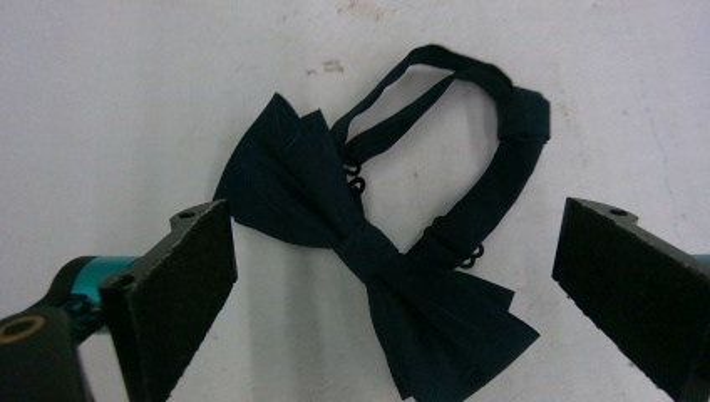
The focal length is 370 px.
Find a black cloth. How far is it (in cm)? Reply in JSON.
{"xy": [452, 337], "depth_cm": 12.2}
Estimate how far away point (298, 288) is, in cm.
13.8
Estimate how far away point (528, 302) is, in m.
0.143
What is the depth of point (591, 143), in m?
0.155
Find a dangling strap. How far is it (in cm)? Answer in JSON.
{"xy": [457, 231], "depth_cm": 13.7}
